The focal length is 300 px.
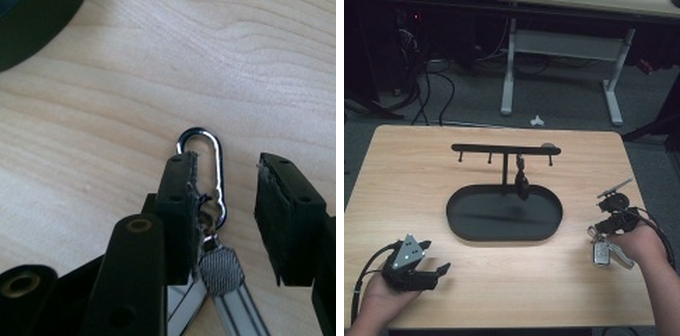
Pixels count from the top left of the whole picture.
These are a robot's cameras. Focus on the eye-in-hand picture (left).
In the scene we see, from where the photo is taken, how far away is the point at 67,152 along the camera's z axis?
0.475 feet

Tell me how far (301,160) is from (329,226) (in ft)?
0.253

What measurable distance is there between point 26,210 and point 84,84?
0.208 feet

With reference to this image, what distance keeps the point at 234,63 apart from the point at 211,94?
0.018 meters

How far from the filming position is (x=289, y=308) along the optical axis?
5.47 inches

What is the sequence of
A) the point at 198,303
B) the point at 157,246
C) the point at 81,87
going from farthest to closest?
the point at 81,87
the point at 198,303
the point at 157,246

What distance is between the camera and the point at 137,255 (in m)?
0.064

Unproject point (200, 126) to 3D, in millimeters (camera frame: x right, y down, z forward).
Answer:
(16, -19, 142)

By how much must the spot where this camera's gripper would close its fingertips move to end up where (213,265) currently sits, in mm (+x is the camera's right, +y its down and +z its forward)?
(-4, 29, 5)

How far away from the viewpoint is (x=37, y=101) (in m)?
0.146

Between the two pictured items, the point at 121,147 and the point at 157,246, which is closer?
the point at 157,246

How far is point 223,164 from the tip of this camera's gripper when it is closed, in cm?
3.3

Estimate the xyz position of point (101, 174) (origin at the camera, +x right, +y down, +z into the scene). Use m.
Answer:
(-0.030, 0.003, 0.144)

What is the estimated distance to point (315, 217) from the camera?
7.2cm

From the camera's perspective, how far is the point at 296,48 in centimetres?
14.1

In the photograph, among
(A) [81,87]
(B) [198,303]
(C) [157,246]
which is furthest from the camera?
(A) [81,87]

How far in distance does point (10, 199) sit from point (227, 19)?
0.131 m

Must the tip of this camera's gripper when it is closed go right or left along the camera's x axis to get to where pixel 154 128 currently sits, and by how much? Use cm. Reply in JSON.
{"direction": "left", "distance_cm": 2.7}

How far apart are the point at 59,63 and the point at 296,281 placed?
0.133 meters

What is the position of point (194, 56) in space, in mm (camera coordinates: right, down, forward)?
(12, -53, 143)

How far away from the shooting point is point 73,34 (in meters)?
0.145

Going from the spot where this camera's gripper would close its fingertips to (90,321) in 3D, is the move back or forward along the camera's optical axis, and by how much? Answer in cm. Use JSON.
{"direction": "back", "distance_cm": 6.1}

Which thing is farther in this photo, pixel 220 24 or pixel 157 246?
pixel 220 24

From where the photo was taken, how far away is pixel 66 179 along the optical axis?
145 millimetres

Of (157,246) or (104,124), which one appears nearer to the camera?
(157,246)

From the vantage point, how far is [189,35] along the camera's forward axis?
0.143 metres

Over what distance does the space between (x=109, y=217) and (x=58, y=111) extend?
0.054m
